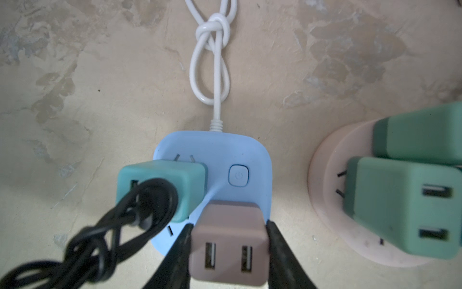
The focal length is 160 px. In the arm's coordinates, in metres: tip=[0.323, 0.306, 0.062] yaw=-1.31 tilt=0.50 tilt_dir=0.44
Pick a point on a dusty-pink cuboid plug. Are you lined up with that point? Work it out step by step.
Dusty-pink cuboid plug: pixel (226, 250)
Spot straight below the gripper: (226, 235)
Gap right in the image ≈ 0.001 m
Gap up in the image ≈ 0.002 m
Image right, in the arm's axes = (cos(yaw), sin(yaw)) = (cos(-1.31), sin(-1.31)) = (0.258, -0.966)
Image up, in the arm's axes = (-sin(yaw), cos(yaw)) = (0.966, 0.258)
Move = gap right × image right + gap up × image up = 0.001 × (0.258, -0.966) + 0.002 × (0.966, 0.258) = (0.002, 0.000) m
Target = tip + move = (0.323, 0.306) + (0.002, 0.000) = (0.325, 0.306) m
Distance to move = √(0.002² + 0.000²) = 0.002 m
Lined up (within 0.02 m)? 0.002 < 0.02, so yes
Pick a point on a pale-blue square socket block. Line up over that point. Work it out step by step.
Pale-blue square socket block: pixel (225, 147)
Spot straight below the gripper: (226, 235)
Gap right in the image ≈ -0.004 m
Gap up in the image ≈ 0.047 m
Image right, in the arm's axes = (cos(yaw), sin(yaw)) = (cos(-1.31), sin(-1.31)) = (0.258, -0.966)
Image up, in the arm's axes = (-sin(yaw), cos(yaw)) = (0.966, 0.258)
Move = gap right × image right + gap up × image up = -0.004 × (0.258, -0.966) + 0.047 × (0.966, 0.258) = (0.044, 0.016) m
Target = tip + move = (0.323, 0.306) + (0.044, 0.016) = (0.367, 0.322) m
Distance to move = √(0.044² + 0.016²) = 0.047 m
Already lined up (within 0.02 m)? 0.047 ≥ 0.02, so no
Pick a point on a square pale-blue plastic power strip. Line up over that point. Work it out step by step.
Square pale-blue plastic power strip: pixel (249, 150)
Spot straight below the gripper: (226, 235)
Gap right in the image ≈ 0.015 m
Gap up in the image ≈ 0.046 m
Image right, in the arm's axes = (cos(yaw), sin(yaw)) = (cos(-1.31), sin(-1.31)) = (0.258, -0.966)
Image up, in the arm's axes = (-sin(yaw), cos(yaw)) = (0.966, 0.258)
Move = gap right × image right + gap up × image up = 0.015 × (0.258, -0.966) + 0.046 × (0.966, 0.258) = (0.048, -0.003) m
Target = tip + move = (0.323, 0.306) + (0.048, -0.003) = (0.371, 0.303) m
Distance to move = √(0.048² + (-0.003)²) = 0.048 m
Already lined up (within 0.02 m)? 0.048 ≥ 0.02, so no
